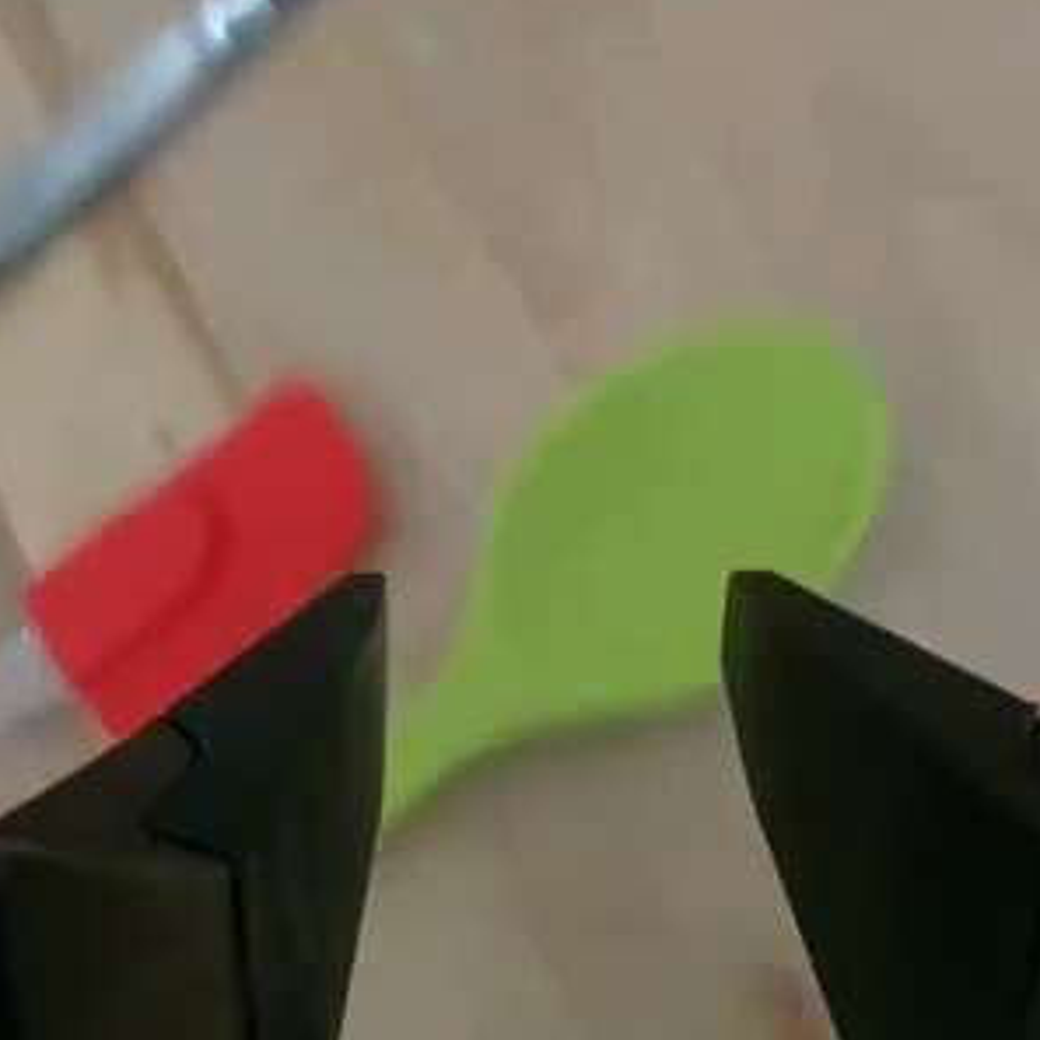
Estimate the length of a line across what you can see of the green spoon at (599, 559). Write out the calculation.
Physical size ≈ 4.0 cm
Endpoints: (516, 464), (717, 692)
Size in pixels = √((717 − 516)² + (692 − 464)²) = 304 px
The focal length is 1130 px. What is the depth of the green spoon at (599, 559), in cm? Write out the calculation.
Depth = focal length × physical size / size in pixels = 1130 × 4.0 / 304 = 14.9 cm
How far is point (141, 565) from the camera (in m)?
0.17
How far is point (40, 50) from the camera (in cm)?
22.4
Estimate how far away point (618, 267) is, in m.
0.17
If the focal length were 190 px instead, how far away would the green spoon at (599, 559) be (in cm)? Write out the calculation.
Depth = focal length × physical size / size in pixels = 190 × 4.0 / 304 = 2.5 cm
